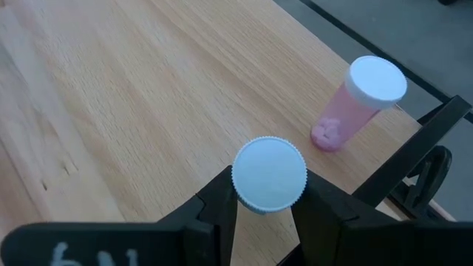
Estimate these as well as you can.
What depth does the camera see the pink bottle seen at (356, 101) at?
10 centimetres
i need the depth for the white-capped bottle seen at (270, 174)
8 centimetres
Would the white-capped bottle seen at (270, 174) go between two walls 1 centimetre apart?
no
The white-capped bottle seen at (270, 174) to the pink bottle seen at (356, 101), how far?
6 centimetres
